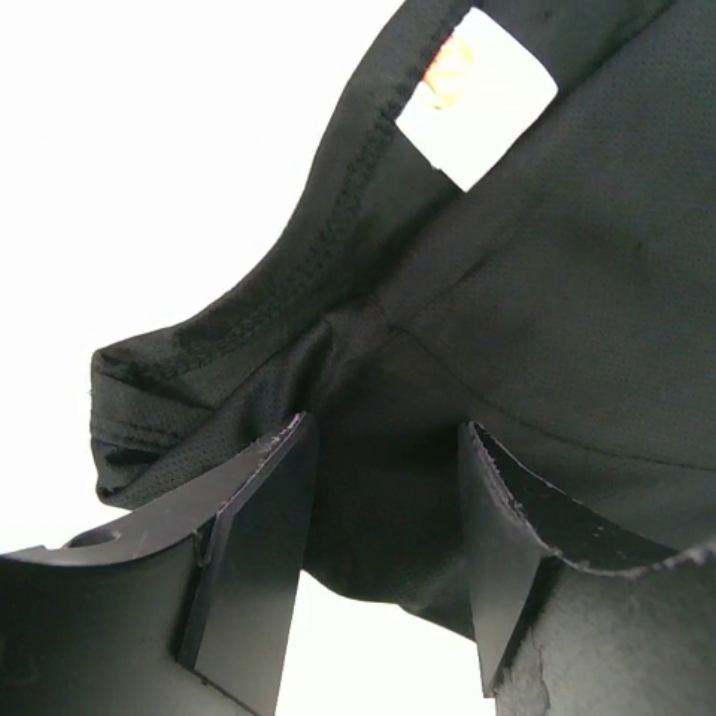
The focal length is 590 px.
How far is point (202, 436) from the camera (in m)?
0.144
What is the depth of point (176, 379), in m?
0.142
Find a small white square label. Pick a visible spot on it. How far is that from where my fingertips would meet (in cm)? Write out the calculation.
Where the fingertips would meet: at (384, 432), depth ≈ 14.9 cm
Small white square label: at (475, 97), depth ≈ 12.5 cm
Ahead = object depth - fingertip depth = 12.5 - 14.9 = -2.4 cm
Right of the fingertips ≈ 2.0 cm
Down from the fingertips ≈ -7.4 cm
Straight-line distance = √(ahead² + right² + down²) = √((-2.4)² + 2.0² + (-7.4)²) = 8.0 cm
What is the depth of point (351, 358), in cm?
14.0
